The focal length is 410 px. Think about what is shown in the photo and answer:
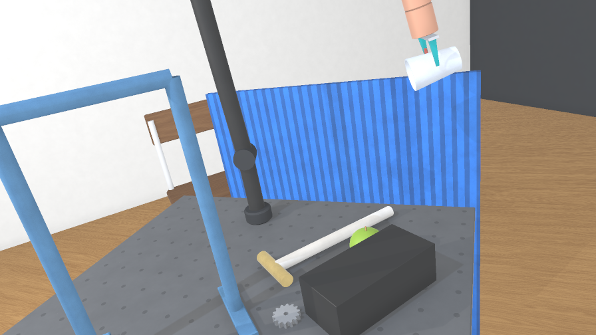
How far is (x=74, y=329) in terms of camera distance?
62.6 centimetres

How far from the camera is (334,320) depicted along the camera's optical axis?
0.629 m

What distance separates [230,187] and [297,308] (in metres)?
0.875

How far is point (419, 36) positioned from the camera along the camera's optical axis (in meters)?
0.882

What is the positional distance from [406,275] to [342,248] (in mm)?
215

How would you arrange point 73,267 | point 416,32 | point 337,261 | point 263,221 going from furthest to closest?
point 73,267
point 263,221
point 416,32
point 337,261

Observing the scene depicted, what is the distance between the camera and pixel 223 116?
1.421m

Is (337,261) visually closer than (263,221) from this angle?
Yes

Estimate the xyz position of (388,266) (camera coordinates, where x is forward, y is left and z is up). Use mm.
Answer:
(675, -149, -163)

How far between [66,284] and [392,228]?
54.9 centimetres

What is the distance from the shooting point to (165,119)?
6.438 ft

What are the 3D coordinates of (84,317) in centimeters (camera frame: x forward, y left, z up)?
(62.8, 32.7, -23.0)

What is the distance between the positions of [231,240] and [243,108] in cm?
54.0

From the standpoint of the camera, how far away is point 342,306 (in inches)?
24.23

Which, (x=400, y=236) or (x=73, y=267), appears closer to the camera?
(x=400, y=236)

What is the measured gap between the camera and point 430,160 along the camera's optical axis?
120.4cm

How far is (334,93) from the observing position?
123.0 cm

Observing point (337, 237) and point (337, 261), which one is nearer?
point (337, 261)

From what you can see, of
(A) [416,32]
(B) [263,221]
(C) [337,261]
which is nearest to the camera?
(C) [337,261]

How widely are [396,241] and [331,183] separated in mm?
639

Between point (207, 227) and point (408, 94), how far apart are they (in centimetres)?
72.8

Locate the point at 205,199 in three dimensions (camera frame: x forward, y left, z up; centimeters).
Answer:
(65.1, 14.6, -5.0)

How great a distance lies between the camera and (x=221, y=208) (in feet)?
3.815
